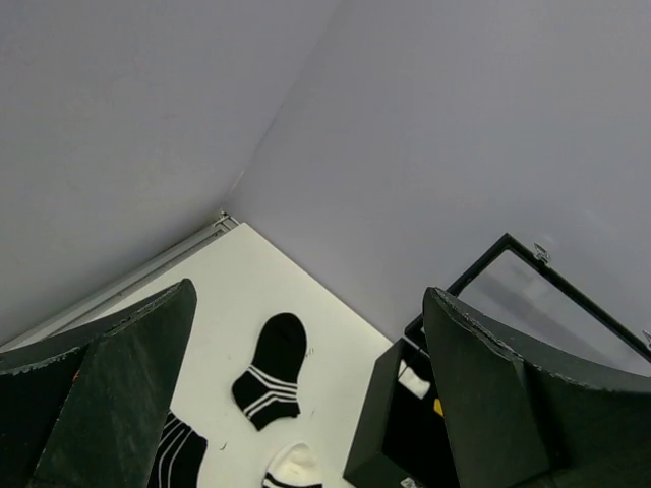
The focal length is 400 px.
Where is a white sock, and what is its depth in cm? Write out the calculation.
Pixel: (419, 386)
Edges: (398, 369), (426, 393)
Apparent span = sqrt((426 - 398)**2 + (393 - 369)**2) = 37 px
Actual span ~ 6.5 cm
Depth = focal length * actual span / apparent span = 400 * 6.5 / 37 = 70.3 cm
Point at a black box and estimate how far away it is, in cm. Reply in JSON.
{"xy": [401, 447], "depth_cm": 56.7}
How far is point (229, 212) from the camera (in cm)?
81.4
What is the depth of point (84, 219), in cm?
41.4
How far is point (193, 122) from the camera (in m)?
0.47
